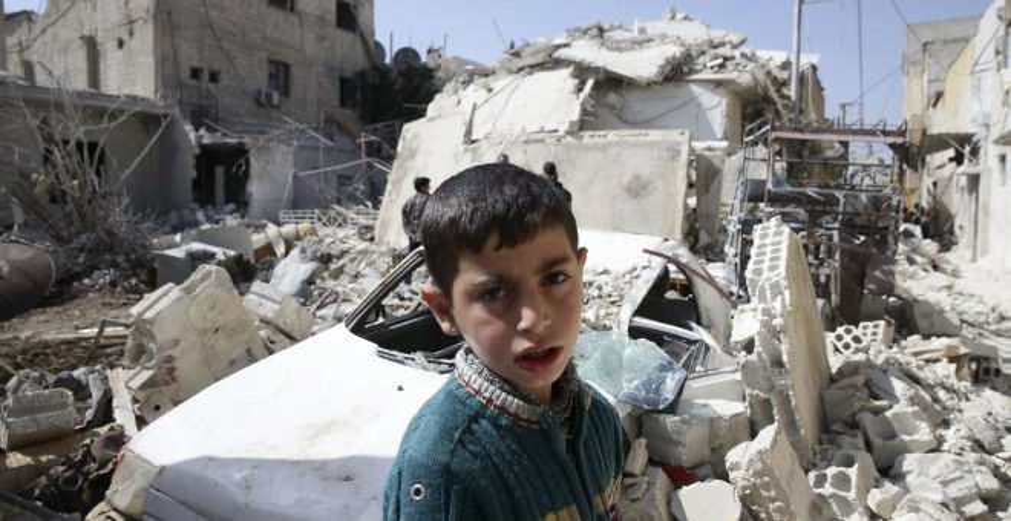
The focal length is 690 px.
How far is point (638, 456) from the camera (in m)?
2.926
